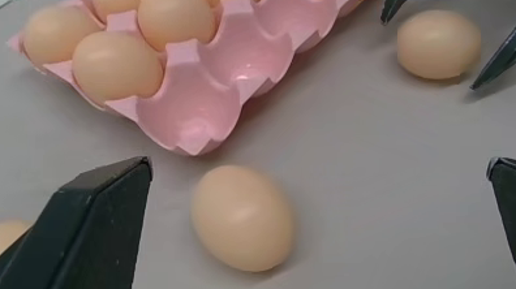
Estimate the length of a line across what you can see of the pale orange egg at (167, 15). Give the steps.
Real size ≈ 3.8 cm
Endpoints: (138, 21), (210, 8)
Size in pixels = sqrt((210 - 138)^2 + (21 - 8)^2) = 73 px
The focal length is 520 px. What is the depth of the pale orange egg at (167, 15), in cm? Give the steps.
Depth = focal length * real size / size in pixels = 520 * 3.8 / 73 = 27.1 cm
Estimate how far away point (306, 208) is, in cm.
23.2
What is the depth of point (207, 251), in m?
0.22
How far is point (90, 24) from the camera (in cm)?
27.0
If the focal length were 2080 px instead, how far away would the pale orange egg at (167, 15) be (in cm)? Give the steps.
Depth = focal length * real size / size in pixels = 2080 * 3.8 / 73 = 108.3 cm
